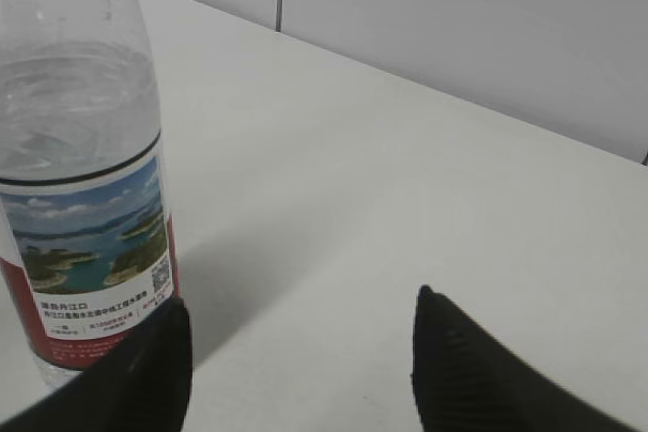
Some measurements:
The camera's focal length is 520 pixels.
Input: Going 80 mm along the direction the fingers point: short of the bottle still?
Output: No.
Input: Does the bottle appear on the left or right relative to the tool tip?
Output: Left.
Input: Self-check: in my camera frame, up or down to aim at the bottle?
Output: Up.
